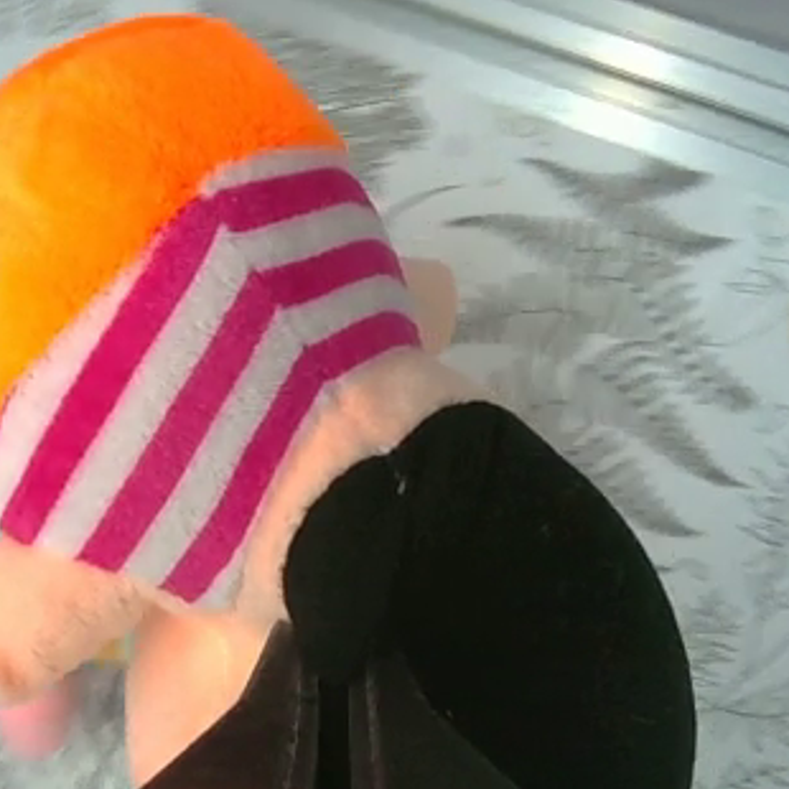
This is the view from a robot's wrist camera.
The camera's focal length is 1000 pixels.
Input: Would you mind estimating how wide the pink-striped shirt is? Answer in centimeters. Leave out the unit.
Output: 3.0
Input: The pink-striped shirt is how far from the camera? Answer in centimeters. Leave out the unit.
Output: 13.1
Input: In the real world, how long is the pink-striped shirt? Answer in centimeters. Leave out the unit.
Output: 6.6
